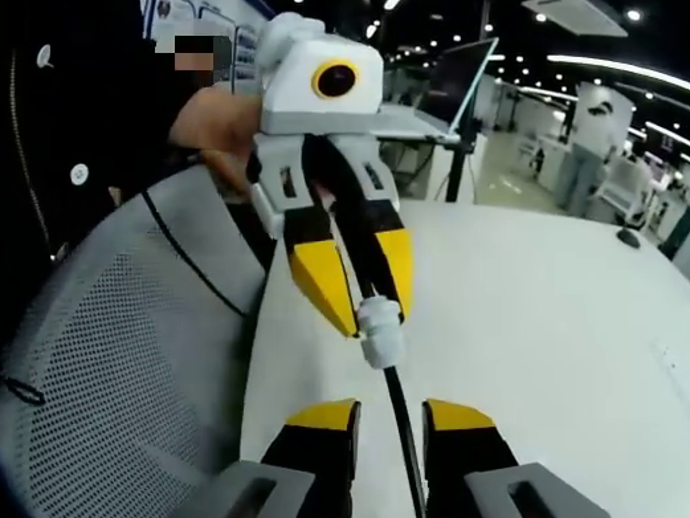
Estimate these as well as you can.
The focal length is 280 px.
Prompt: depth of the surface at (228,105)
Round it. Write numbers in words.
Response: Twenty-two centimetres

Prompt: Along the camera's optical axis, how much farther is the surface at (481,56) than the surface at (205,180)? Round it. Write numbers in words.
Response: Twelve centimetres

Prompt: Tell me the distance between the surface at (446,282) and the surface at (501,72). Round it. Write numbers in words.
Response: Six hundred eighteen centimetres

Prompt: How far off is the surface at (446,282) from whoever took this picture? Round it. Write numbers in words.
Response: Thirty-six centimetres

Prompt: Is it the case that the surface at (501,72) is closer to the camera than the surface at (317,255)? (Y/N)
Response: N

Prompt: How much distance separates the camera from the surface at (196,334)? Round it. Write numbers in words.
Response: Twenty-two centimetres

